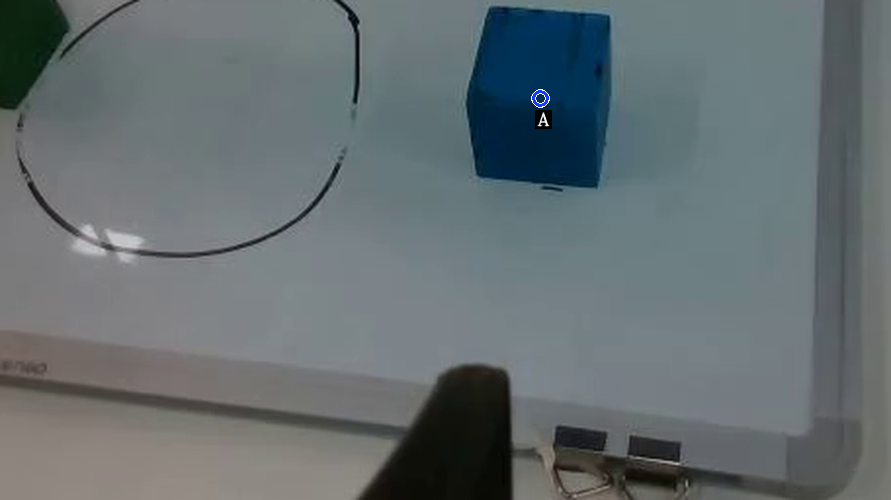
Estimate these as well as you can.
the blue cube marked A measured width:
5.3 cm
